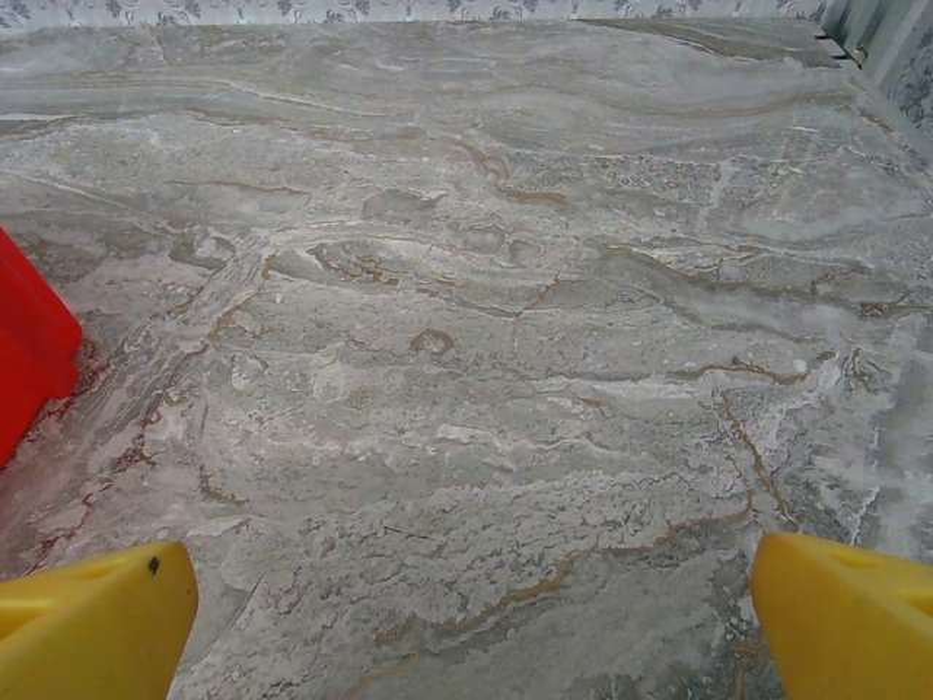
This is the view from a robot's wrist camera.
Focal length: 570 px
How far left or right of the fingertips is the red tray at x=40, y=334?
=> 12.7 cm to the left
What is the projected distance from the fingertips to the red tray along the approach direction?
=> approximately 8.4 cm
